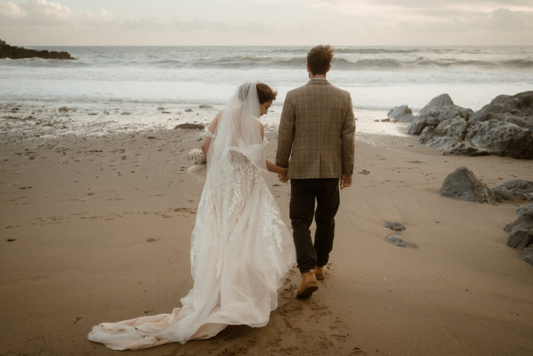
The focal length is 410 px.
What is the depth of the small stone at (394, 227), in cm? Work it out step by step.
Opposite edges: (384, 223), (405, 229)
Real span: about 27.4 cm
Apparent span = sqrt((405 - 384)^2 + (229 - 223)^2) = 22 px
Depth = focal length * real span / apparent span = 410 * 27.4 / 22 = 510.6 cm
